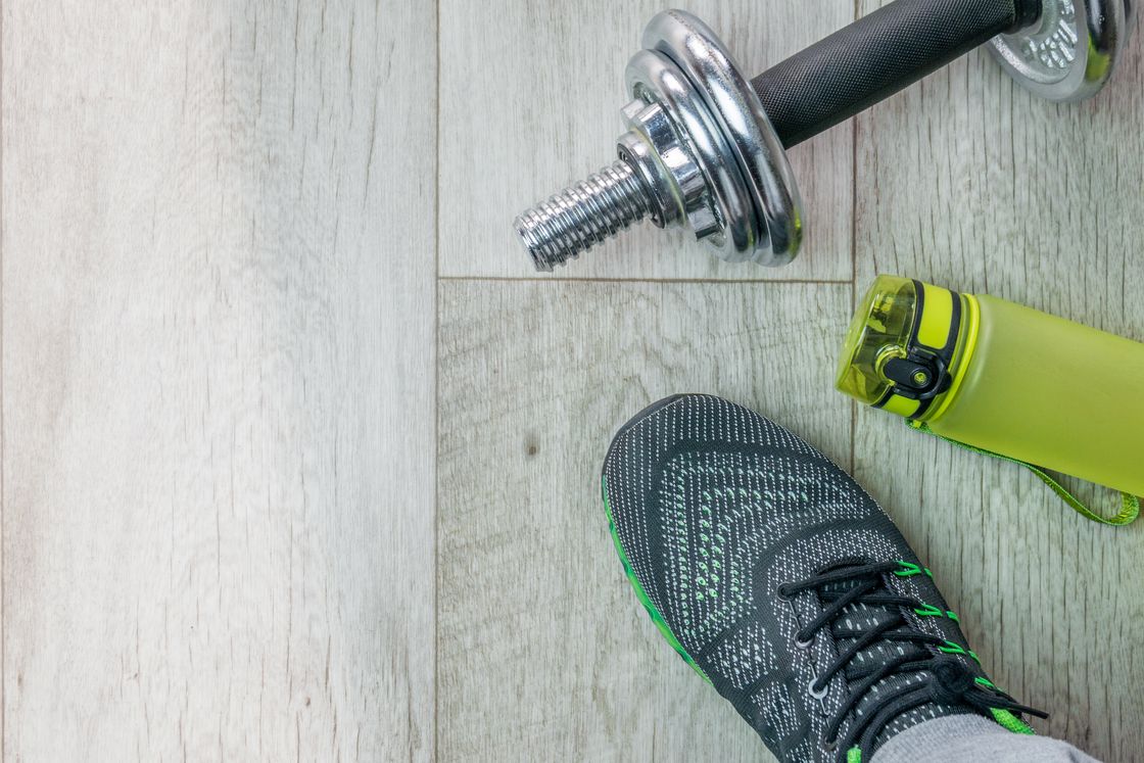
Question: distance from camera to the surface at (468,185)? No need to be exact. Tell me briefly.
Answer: 26 inches, roughly.

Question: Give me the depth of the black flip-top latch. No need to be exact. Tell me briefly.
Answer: The black flip-top latch sits about 23 inches away.

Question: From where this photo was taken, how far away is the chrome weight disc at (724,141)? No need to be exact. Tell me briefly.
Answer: It's 21 inches away.

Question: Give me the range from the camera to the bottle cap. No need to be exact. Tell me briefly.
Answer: 23 inches.

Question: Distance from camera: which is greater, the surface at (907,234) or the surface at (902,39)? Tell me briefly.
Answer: The surface at (907,234), I'd say.

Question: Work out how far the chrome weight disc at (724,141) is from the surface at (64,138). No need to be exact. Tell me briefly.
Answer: Looks like 15 inches.

